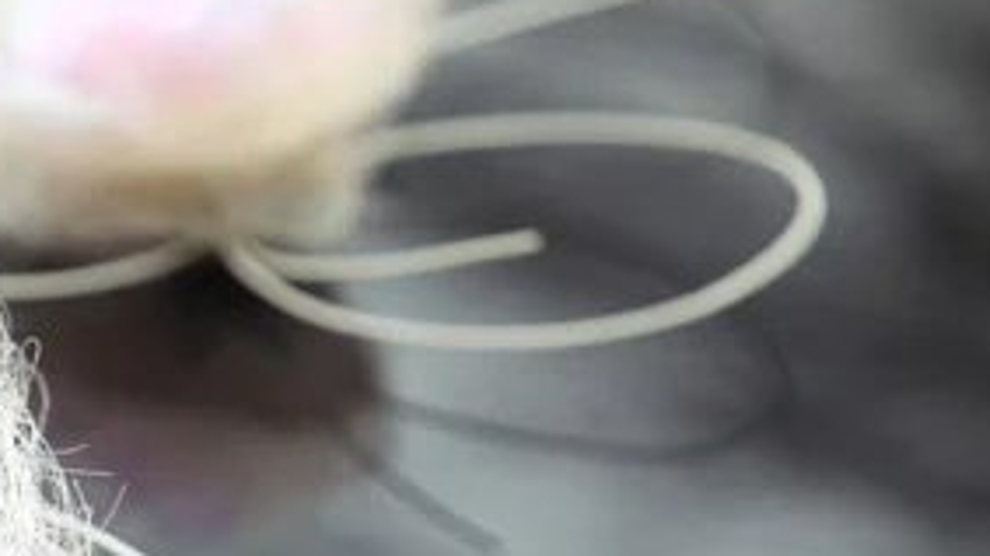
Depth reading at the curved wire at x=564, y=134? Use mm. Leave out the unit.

550

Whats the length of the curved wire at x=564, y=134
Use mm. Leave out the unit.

69

